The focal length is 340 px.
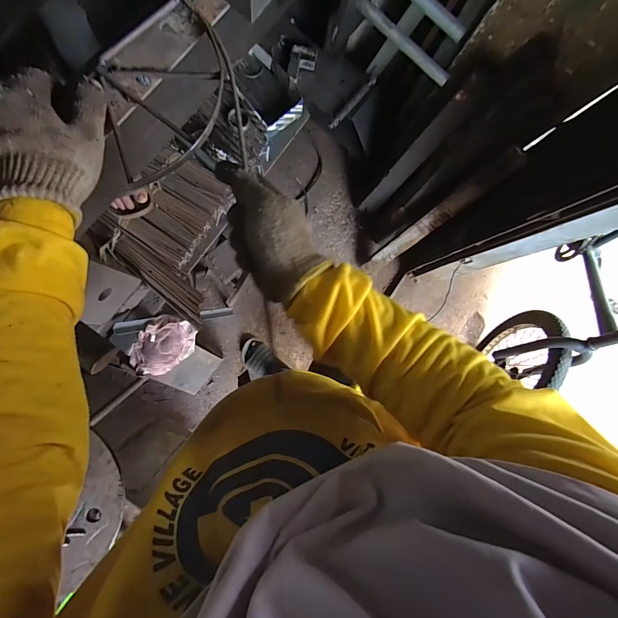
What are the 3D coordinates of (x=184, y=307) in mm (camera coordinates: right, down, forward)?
(-314, -3, 849)

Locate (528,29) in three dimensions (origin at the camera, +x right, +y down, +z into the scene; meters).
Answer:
(0.469, -0.599, 0.721)

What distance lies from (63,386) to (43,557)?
4.25 inches

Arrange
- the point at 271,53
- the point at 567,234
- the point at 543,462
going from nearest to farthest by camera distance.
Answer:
1. the point at 543,462
2. the point at 567,234
3. the point at 271,53

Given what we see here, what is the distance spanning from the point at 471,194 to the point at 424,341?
82.1 centimetres

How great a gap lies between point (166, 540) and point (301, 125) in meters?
0.988

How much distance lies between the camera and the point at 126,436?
3.083ft

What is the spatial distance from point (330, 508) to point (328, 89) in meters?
1.068

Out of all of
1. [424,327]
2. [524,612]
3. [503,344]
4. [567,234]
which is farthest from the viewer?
[503,344]

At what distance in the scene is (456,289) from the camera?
142.6cm

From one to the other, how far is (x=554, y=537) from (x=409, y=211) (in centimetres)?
107.6

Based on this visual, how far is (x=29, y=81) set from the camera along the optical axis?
11.19 inches

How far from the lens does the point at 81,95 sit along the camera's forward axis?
0.985 ft

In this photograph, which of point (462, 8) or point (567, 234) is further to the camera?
point (462, 8)

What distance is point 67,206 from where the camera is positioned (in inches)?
10.80

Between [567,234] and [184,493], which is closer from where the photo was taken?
[184,493]

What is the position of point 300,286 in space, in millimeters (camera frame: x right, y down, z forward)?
(-7, -20, 288)

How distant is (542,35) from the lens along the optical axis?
718 millimetres

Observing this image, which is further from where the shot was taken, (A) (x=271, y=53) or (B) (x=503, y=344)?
(B) (x=503, y=344)

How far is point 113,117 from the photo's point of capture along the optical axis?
1.065 feet

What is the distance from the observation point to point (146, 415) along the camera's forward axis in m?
1.078

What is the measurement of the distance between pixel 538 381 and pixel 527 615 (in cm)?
106.8

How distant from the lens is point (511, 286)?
55.06 inches
